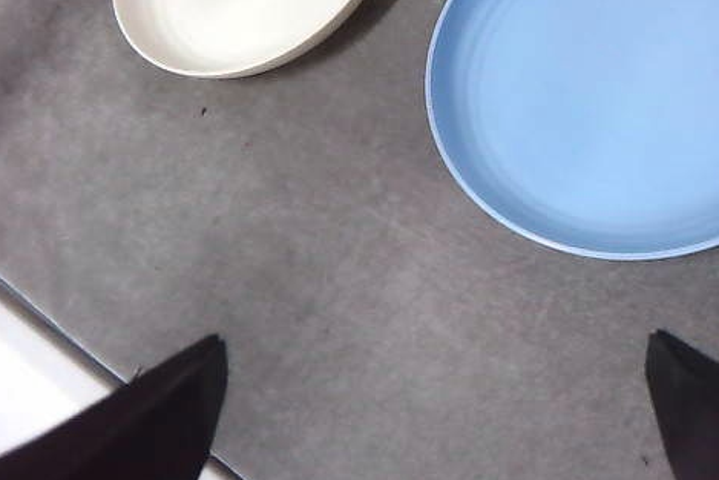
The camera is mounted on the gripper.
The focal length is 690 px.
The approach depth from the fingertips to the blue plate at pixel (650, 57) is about 0.236 meters.
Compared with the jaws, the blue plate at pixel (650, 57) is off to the right.
